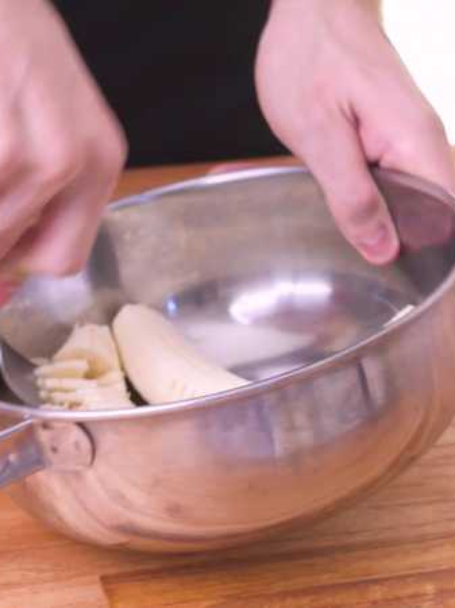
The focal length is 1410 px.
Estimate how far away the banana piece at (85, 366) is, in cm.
79.1
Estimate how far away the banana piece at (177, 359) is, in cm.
78.4
